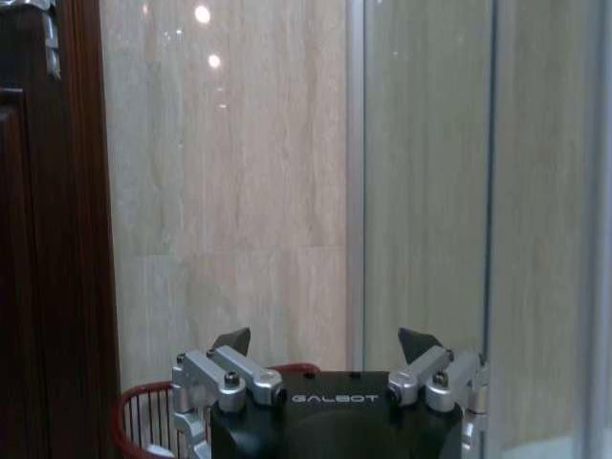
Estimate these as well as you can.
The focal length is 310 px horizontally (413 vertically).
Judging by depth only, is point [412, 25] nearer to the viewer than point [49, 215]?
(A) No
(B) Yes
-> (B)
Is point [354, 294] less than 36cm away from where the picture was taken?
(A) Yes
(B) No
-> (B)
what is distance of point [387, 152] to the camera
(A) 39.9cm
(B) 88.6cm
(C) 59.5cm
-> (C)
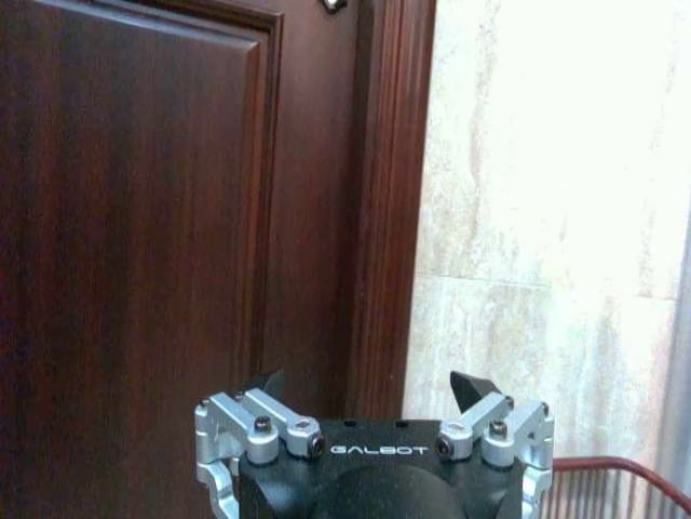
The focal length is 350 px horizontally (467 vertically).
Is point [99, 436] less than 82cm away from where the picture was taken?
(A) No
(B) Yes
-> (B)
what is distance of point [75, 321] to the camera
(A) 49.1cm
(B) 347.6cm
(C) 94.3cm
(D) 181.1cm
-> (A)
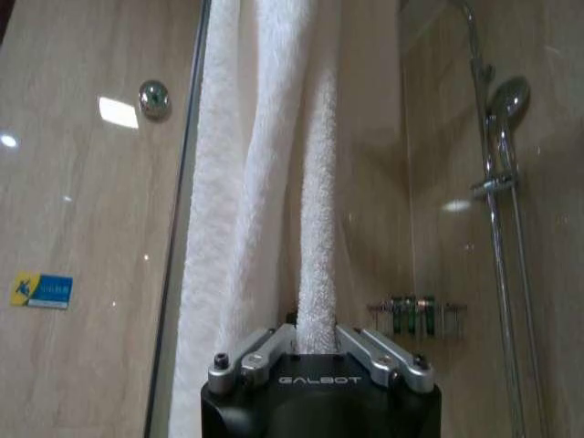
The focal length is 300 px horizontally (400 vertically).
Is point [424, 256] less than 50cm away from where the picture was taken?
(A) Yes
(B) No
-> (B)
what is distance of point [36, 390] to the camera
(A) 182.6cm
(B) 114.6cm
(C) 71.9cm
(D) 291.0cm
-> (C)
